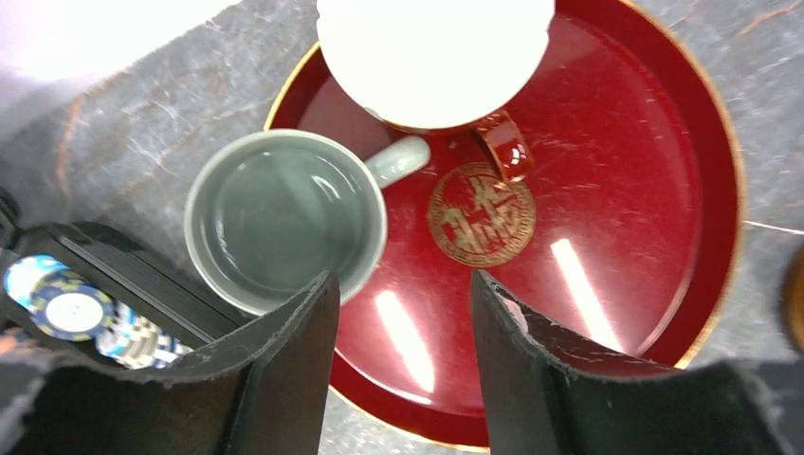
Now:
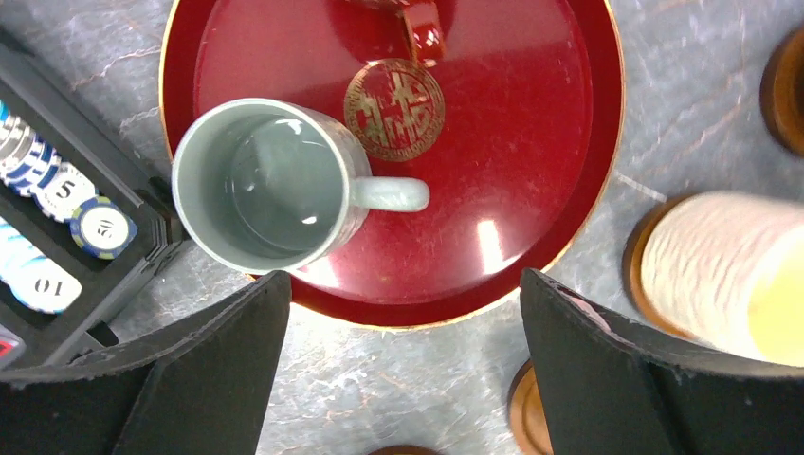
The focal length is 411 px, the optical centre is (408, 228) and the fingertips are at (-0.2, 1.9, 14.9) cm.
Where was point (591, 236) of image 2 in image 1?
[732, 296]
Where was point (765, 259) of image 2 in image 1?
out of view
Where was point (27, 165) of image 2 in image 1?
[158, 359]
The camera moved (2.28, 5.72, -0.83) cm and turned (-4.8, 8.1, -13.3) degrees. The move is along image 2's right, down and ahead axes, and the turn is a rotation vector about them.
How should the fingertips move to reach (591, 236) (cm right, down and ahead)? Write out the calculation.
In image 1: (732, 296)
Lens distortion: small
Corrected for the turn = (732, 296) rotated by (4.8, -8.1, 13.3) degrees = (626, 315)
Shift in y = 315 - 236 = 79 px
Pixels from centre = 315 - 228 = 87 px
Depth = (focal length * move down - pixels from centre * move ahead) / shift = (411 * 5.72 - 87 * (-0.83)) / 79 = (2350.92 - (-72.21)) / 79 = 2423.13 / 79 = 30.7 cm
Right of the camera = (x - centre x) * depth / focal length = (591 - 408) * 30.7 / 411 = 13.7 cm
Down from the camera = (y - centre y) * depth / focal length = (236 - 228) * 30.7 / 411 = 0.6 cm
From the fingertips = (right, down, depth) - fingertips = (13.7, 0.6, 30.7) - (-0.2, 1.9, 14.9) = (13.9, -1.3, 15.8) cm
If I closed now, would that point be between the fingertips? no
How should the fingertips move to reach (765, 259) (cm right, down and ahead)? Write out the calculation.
In image 1: out of view, so can't triangulate
Estimated depth: about 20.7 cm
Right of the camera: about 18.2 cm
Down from the camera: about 1.6 cm
From the fingertips = (right, down, depth) - fingertips = (18.2, 1.6, 20.7) - (-0.2, 1.9, 14.9) = (18.4, -0.3, 5.8) cm
If I closed now, would that point be between the fingertips? no
